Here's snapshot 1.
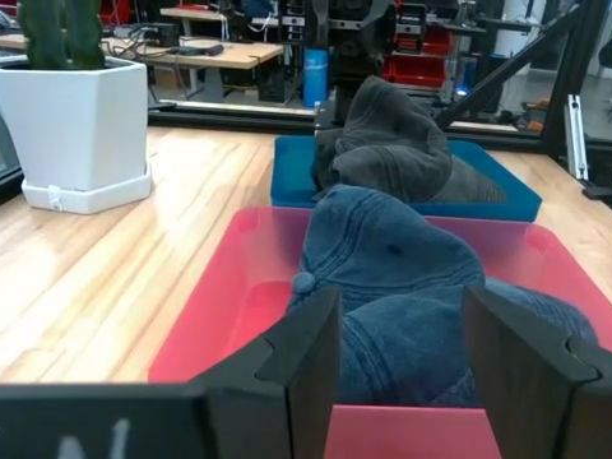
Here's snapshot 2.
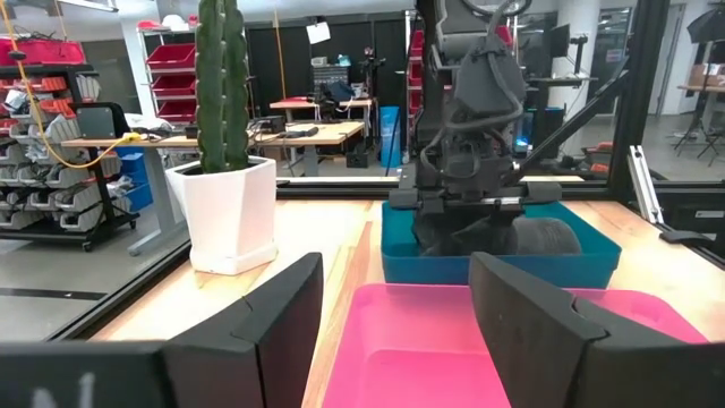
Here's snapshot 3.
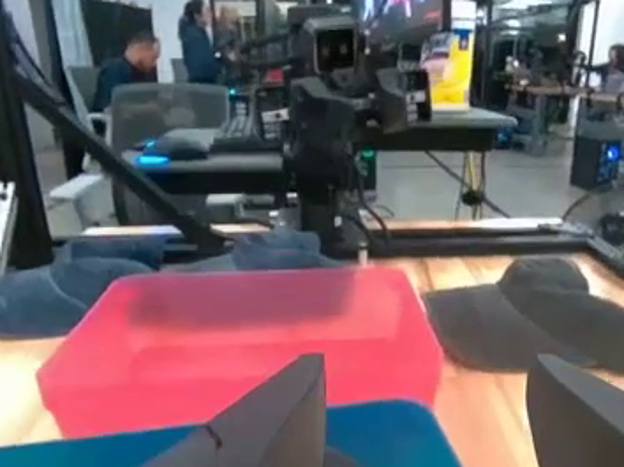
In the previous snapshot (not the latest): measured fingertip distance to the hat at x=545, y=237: 37 cm
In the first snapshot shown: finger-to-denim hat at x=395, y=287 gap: 14 cm
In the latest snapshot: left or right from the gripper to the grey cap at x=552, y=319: right
